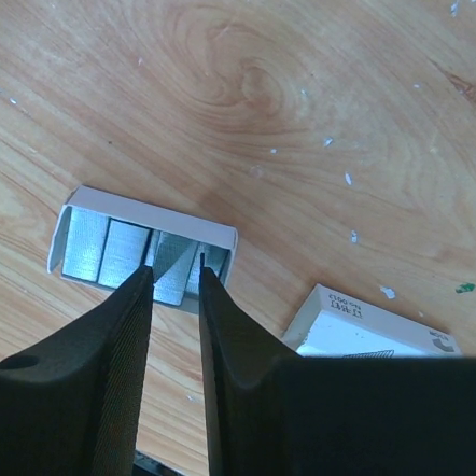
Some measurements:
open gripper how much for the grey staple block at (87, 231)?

0.011 metres

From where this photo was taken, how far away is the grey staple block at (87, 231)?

0.147 metres

